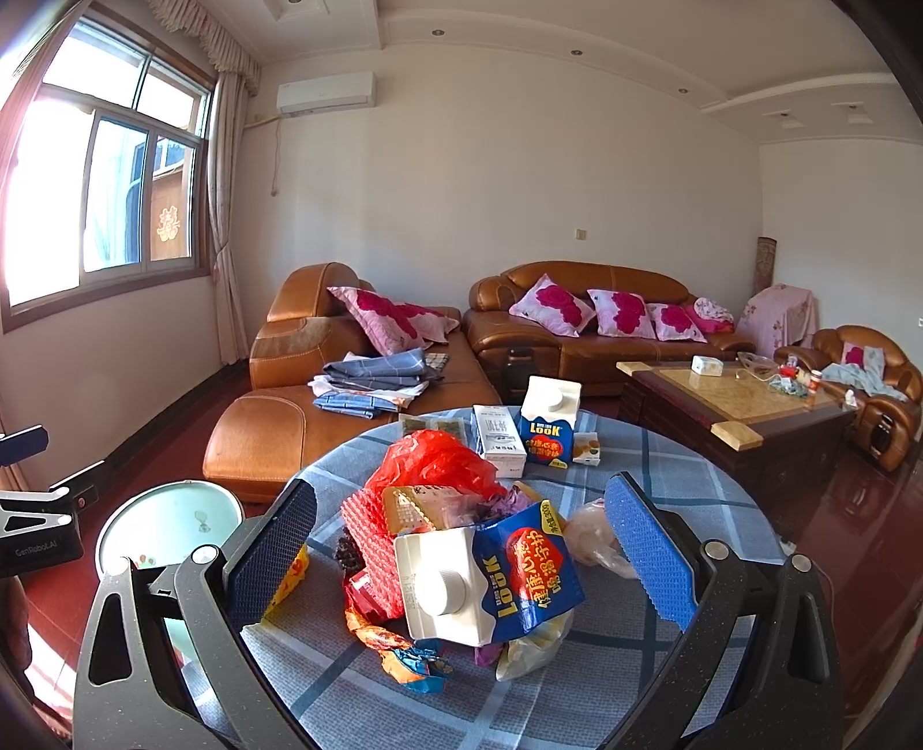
Looking at the picture, would you say the red plastic bag seen at (x=427, y=457) is left or right of the small box seen at (x=703, y=366)? left
The red plastic bag seen at (x=427, y=457) stays put; to reach it, must the small box seen at (x=703, y=366) move farther from the camera or closer to it? closer
Imagine someone sliding the milk carton seen at (x=552, y=402) over to the small box seen at (x=703, y=366). Right or left, in the image? right
which direction does the white box seen at (x=498, y=443) need to be dragged to reach the small box seen at (x=703, y=366), right or left? right
From what you can see, is the milk carton seen at (x=552, y=402) too wide to fit between fingers opened to 9 cm? no
The small box seen at (x=703, y=366) doesn't move, so does the white box seen at (x=498, y=443) have to travel farther from the camera or closer to the camera to get to it? farther
Is the milk carton seen at (x=552, y=402) farther from or closer to the camera than the small box seen at (x=703, y=366)? State which. closer
